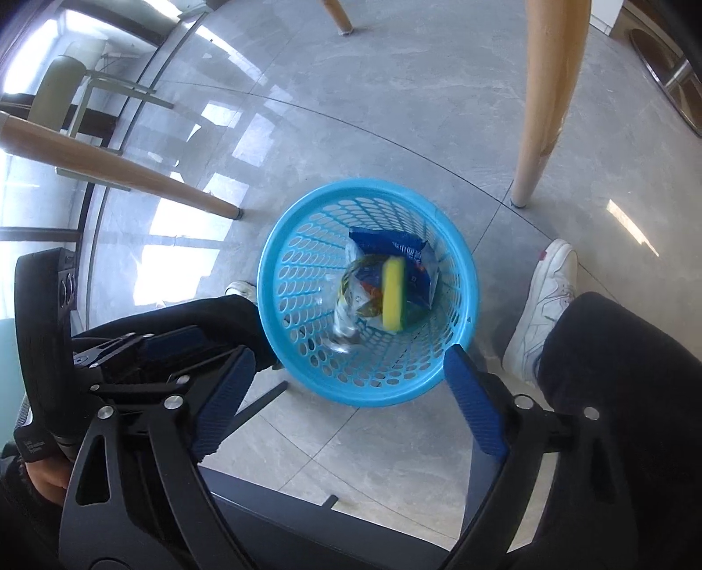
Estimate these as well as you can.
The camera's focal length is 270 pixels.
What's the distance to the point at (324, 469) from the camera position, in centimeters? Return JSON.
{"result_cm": 64.0}
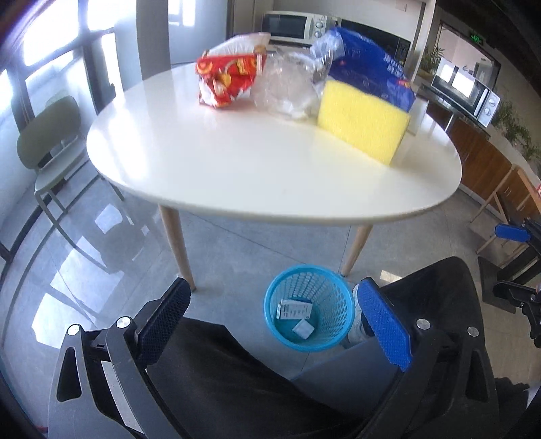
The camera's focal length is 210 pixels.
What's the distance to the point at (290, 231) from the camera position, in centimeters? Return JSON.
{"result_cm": 93.5}
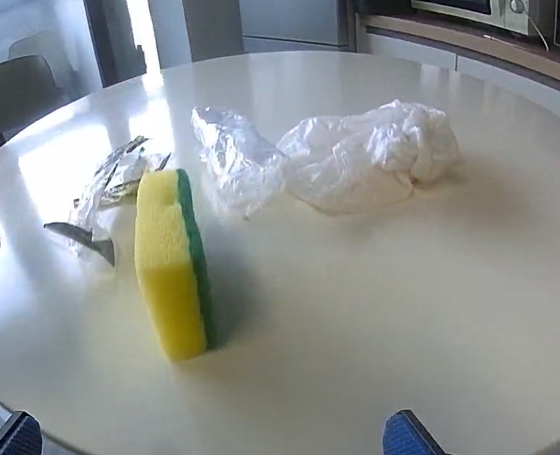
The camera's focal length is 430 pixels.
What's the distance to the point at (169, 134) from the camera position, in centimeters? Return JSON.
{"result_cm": 43.2}
